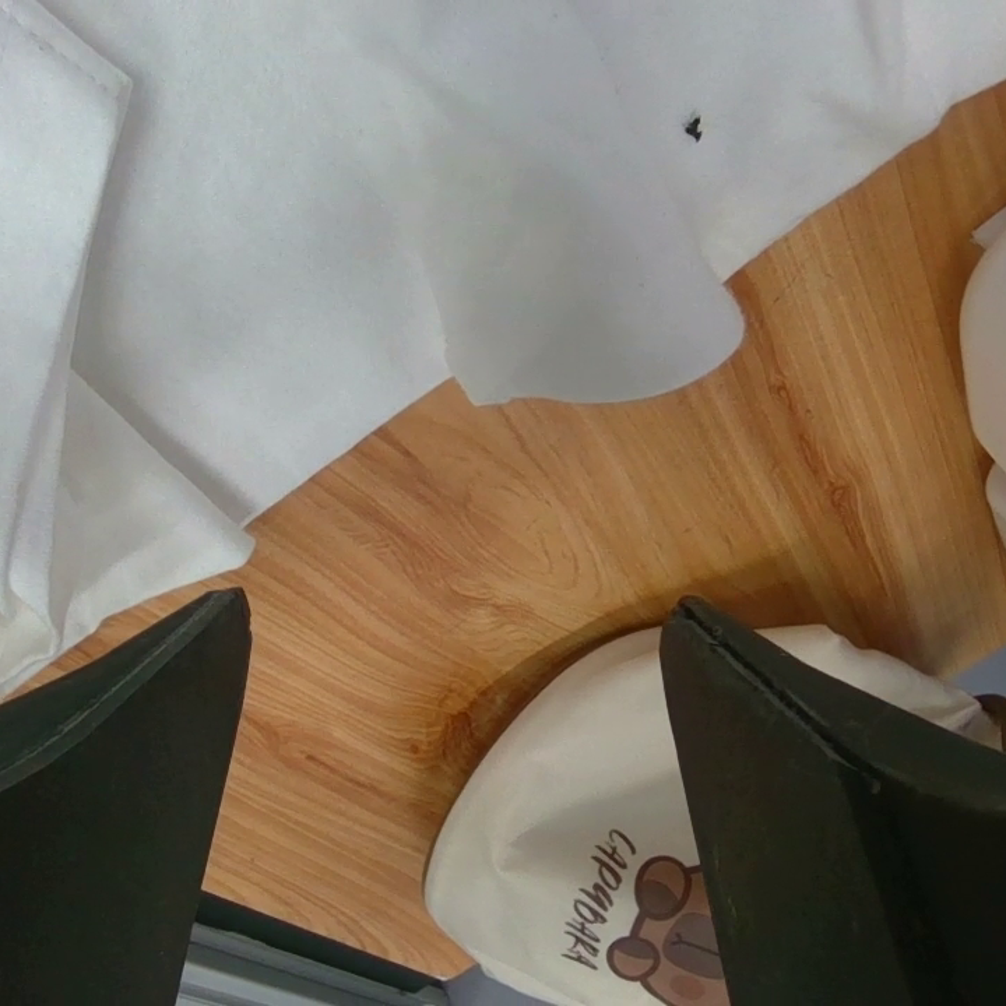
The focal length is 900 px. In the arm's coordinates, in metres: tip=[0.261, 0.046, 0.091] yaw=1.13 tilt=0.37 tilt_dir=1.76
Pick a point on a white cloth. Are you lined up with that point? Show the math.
White cloth: pixel (59, 305)
Going straight down, the gripper lands at: (352, 374)
Error right in the picture: about -0.054 m
Error up in the picture: about 0.035 m
Picture right, in the arm's axes = (cos(yaw), sin(yaw)) = (cos(1.13), sin(1.13)) = (0.427, 0.904)
Picture up, in the arm's axes = (-sin(yaw), cos(yaw)) = (-0.904, 0.427)
Move = error right * picture right + error up * picture up = -0.054 * (0.427, 0.904) + 0.035 * (-0.904, 0.427) = (-0.055, -0.034) m
New position = tip + move = (0.261, 0.046) + (-0.055, -0.034) = (0.206, 0.012) m
Distance to move = sqrt((-0.055)^2 + (-0.034)^2) = 0.065 m
Lined up (within 0.02 m)? 0.065 >= 0.02, so no
